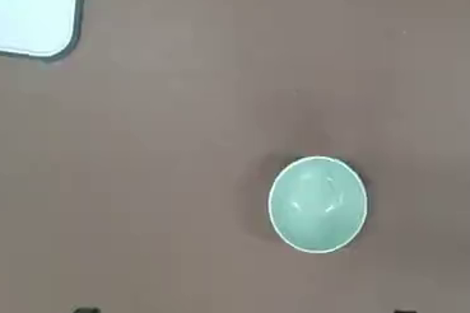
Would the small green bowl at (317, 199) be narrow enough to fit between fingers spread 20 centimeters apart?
Yes
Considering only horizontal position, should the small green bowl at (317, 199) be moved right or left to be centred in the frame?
left
